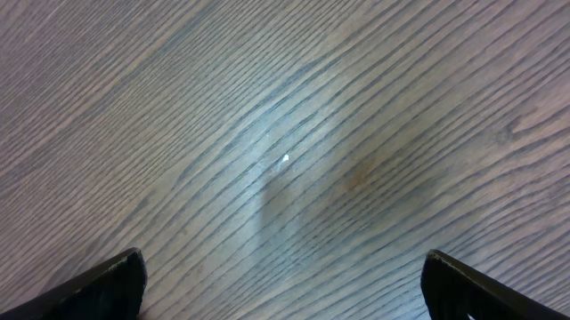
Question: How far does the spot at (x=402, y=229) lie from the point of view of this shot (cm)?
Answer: about 20 centimeters

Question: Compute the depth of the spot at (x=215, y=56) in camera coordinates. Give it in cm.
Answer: about 22 centimeters

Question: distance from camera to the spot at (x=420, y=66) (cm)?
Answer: about 20 centimeters

